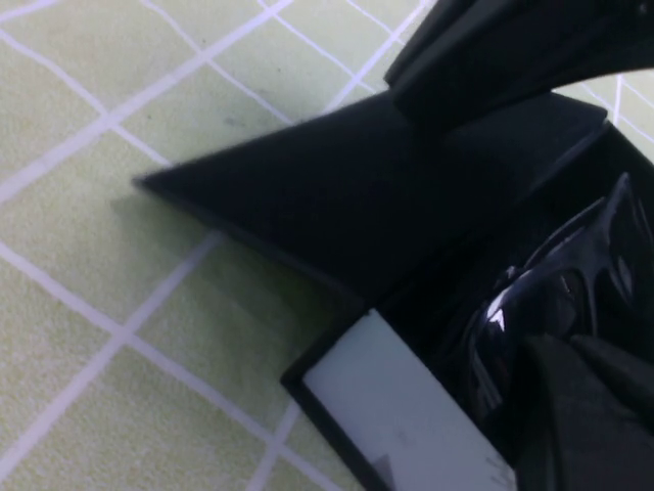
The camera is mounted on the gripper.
### For my depth test, please say which of the raised lid at pixel (x=337, y=194) and the spot at (x=16, y=317) is the farther object. Use a full sentence.
Comparing the spot at (x=16, y=317) and the raised lid at pixel (x=337, y=194), the more distant object is the raised lid at pixel (x=337, y=194).

### From the spot at (x=16, y=317), how far is the raised lid at pixel (x=337, y=194), in centimeters? A rough figure will do. Use a full sentence.
The direct distance between the spot at (x=16, y=317) and the raised lid at pixel (x=337, y=194) works out to 8 cm.

### depth of the spot at (x=299, y=399)
Report lengths in centimeters. A rough figure will do. Use a full sentence.
Along the camera's viewing axis, the spot at (x=299, y=399) is 14 cm out.

### Now determine: the spot at (x=187, y=44) or the spot at (x=17, y=28), which is farther from the camera? Use a full sentence.
Looking at the spot at (x=187, y=44) and the spot at (x=17, y=28), the one further back is the spot at (x=187, y=44).

